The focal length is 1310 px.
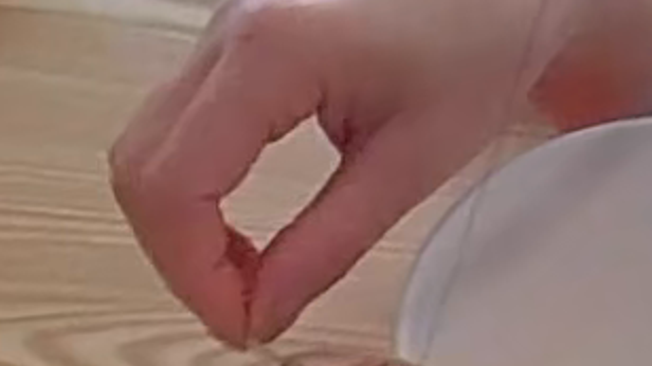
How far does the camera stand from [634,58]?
1.143ft

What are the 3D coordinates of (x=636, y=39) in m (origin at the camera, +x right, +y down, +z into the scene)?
(0.083, -0.038, 0.348)

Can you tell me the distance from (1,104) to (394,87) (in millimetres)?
277

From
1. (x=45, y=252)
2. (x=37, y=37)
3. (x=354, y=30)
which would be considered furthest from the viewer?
(x=37, y=37)

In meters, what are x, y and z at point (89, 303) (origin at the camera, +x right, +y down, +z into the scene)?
(-0.085, 0.043, 0.468)

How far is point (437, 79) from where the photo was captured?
0.990ft

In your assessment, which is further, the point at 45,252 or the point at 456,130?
the point at 45,252

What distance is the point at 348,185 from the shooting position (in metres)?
0.302

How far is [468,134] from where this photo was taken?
0.310 metres

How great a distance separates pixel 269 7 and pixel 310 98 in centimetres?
2.2

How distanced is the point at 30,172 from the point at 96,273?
0.059 meters

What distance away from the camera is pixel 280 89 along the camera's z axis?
0.288m

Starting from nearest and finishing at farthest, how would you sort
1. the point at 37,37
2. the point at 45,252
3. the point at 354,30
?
the point at 354,30 → the point at 45,252 → the point at 37,37

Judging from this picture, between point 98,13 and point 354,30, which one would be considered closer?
point 354,30

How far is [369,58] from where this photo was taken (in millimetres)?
294

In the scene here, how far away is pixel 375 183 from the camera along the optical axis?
303mm

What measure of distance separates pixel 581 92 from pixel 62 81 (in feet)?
0.877

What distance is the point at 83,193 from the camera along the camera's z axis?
0.502m

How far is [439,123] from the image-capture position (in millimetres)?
305

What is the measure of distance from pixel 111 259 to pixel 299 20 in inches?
8.43

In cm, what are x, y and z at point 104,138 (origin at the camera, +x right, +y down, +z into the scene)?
(-8.9, -1.8, 52.5)

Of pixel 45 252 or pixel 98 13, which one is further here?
pixel 98 13

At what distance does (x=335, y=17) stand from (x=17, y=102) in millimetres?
275
